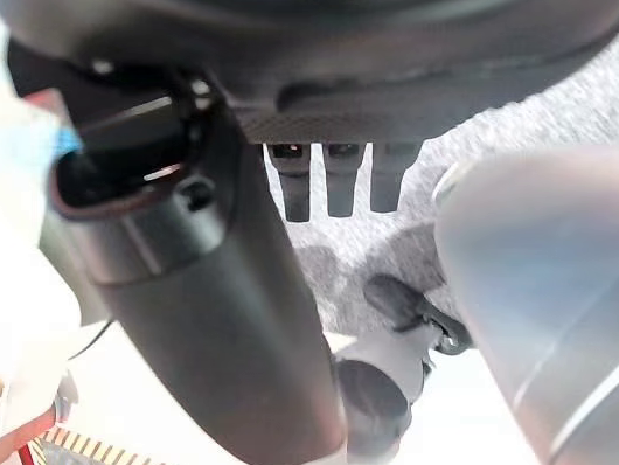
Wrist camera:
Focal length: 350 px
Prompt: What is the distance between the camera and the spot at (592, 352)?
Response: Around 12cm.

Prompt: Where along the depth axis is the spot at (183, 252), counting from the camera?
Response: Around 6cm.

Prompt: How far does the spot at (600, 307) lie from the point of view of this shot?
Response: I'd say 13cm.

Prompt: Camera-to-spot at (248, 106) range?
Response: Looks like 6cm.

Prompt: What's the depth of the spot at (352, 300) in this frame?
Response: Depth: 66cm.

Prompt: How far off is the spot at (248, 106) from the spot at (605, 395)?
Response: 14cm or so.

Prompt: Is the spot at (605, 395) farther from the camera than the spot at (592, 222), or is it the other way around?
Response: The spot at (592, 222) is farther.

